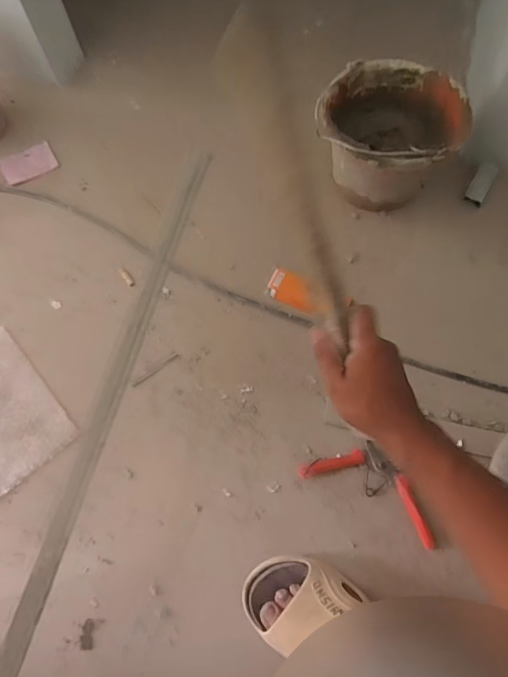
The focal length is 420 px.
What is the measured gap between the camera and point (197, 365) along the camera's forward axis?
26.43 inches

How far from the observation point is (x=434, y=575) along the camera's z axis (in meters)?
0.528

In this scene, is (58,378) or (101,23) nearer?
(58,378)

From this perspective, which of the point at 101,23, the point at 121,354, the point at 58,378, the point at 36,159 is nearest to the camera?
the point at 121,354

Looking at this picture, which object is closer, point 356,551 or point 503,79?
point 356,551

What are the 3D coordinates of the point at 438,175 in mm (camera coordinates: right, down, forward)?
(349, -308, 789)

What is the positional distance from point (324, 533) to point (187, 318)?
0.387m

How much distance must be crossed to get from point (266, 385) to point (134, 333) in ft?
0.938

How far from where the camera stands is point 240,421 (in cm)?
63.4

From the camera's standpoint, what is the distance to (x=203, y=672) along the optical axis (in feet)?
1.657

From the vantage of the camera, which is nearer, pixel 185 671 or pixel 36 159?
pixel 185 671

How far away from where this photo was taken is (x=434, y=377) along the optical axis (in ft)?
2.157

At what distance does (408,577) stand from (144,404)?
0.435 meters

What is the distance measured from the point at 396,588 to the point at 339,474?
152 millimetres

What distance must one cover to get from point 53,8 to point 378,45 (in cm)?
73.2

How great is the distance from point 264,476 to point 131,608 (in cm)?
23.8

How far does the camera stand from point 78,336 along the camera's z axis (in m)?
0.700

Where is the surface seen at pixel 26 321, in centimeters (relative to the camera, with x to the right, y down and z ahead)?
(-38.9, -2.9, 71.4)

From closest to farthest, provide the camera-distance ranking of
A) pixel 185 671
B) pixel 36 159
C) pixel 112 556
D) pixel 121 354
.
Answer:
pixel 121 354 < pixel 185 671 < pixel 112 556 < pixel 36 159

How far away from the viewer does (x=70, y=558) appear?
21.73 inches

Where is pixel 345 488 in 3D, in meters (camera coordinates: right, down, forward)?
(0.128, 0.210, 0.587)

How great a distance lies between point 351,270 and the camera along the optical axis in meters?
0.744

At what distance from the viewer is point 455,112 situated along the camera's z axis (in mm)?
690
